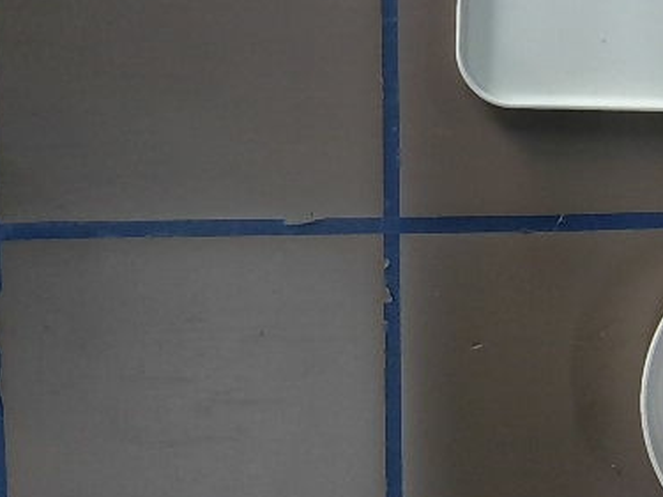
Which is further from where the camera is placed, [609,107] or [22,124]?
[22,124]

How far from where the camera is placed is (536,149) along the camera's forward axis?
47.7cm

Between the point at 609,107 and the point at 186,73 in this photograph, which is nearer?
the point at 609,107

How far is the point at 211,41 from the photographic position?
49.2 cm

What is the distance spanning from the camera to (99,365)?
20.14 inches

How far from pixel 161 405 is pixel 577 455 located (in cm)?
25.4

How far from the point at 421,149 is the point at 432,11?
81 mm

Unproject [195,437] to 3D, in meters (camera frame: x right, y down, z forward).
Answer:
(-0.082, 0.115, 0.509)

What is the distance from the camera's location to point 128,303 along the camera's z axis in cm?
50.7

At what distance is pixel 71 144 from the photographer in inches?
19.86

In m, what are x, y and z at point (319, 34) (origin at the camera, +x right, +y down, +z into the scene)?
(-0.007, -0.127, 0.486)

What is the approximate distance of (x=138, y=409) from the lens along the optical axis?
1.677 feet

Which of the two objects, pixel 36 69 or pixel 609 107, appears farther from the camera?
pixel 36 69

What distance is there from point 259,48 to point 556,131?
183 millimetres

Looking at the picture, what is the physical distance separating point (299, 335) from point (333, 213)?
77mm

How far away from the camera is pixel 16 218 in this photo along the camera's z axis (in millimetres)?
511

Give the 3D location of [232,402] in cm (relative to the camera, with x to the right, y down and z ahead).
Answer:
(-5.9, 9.3, 50.5)

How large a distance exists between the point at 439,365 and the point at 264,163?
0.526ft

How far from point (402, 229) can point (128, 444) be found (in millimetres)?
213

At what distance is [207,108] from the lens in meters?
0.495

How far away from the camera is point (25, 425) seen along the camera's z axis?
1.701ft
